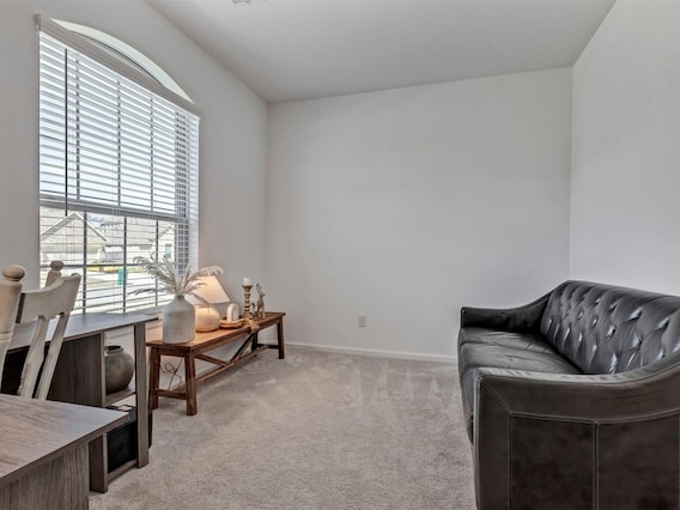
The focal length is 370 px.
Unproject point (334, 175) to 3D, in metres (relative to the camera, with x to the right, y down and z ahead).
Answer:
(-0.06, -0.85, 3.91)

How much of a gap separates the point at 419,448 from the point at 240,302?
2194mm

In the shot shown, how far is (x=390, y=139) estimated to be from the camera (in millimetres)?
3736

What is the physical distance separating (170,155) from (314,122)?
172 centimetres

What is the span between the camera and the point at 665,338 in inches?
50.4

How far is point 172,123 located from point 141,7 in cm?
73

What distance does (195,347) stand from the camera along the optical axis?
2325 mm

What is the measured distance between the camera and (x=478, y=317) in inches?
113

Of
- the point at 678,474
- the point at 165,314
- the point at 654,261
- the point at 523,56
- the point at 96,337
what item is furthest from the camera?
the point at 523,56

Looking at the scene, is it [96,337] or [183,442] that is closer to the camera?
[96,337]

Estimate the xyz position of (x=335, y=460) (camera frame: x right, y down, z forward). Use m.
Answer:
(-0.02, 1.03, 1.84)

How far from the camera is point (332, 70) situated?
131 inches

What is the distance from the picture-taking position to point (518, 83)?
3404 millimetres

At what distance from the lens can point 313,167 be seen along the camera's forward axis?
398 centimetres

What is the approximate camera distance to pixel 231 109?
11.2 feet

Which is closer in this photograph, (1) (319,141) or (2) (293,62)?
(2) (293,62)

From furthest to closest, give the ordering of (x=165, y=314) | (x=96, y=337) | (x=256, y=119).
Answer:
(x=256, y=119) > (x=165, y=314) > (x=96, y=337)

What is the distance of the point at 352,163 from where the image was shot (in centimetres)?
385

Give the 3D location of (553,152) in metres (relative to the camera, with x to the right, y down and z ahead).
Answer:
(1.92, -0.92, 3.34)

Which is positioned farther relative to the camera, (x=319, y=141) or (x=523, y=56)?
(x=319, y=141)

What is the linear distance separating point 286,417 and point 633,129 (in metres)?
2.67

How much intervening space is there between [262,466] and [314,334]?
2195 millimetres

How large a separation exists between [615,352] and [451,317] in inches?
78.7
